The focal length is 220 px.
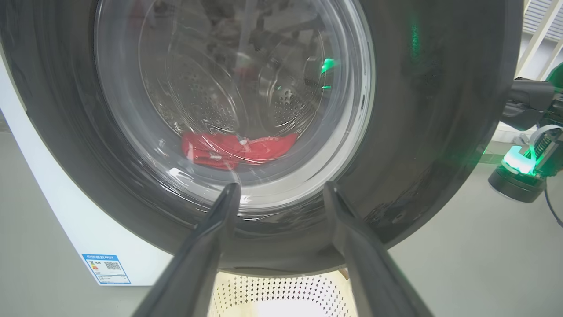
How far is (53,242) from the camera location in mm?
526

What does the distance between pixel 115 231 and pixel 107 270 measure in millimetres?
137

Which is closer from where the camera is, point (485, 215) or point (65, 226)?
point (65, 226)

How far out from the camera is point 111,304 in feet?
1.415

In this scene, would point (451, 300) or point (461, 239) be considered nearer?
point (451, 300)

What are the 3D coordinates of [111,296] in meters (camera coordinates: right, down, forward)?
(-0.375, 0.313, 0.443)

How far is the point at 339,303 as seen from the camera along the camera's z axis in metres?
0.420

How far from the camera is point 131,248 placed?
0.390 m

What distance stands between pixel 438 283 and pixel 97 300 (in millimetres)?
827

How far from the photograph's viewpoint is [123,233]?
1.208 ft

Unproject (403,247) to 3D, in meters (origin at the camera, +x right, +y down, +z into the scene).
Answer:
(0.366, 0.285, 0.637)

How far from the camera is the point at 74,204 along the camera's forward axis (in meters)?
0.328

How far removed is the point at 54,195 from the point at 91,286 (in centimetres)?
28.0

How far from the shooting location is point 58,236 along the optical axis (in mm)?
544

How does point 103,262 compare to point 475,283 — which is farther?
point 475,283

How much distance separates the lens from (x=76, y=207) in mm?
331

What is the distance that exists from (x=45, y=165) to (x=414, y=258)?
2.804ft
